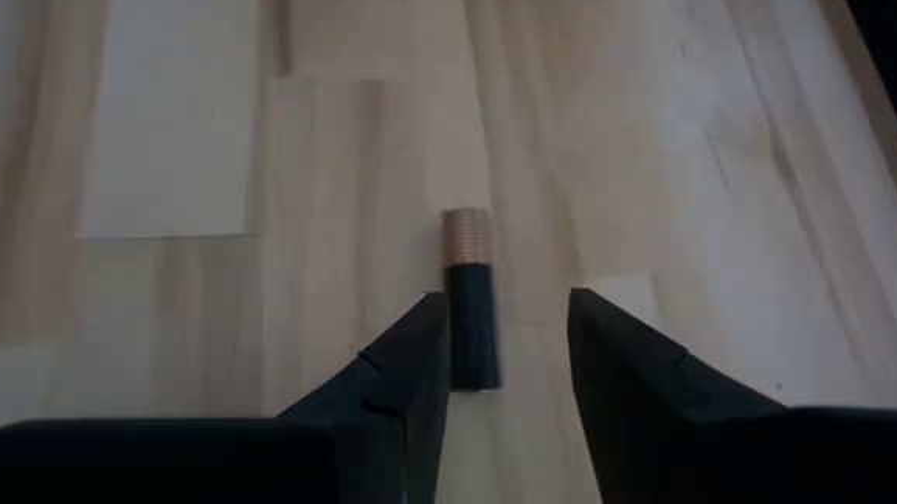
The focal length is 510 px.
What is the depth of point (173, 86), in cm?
14.6
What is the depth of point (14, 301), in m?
0.119
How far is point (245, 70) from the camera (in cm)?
15.2
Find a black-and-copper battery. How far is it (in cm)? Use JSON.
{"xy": [475, 377], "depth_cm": 12.8}
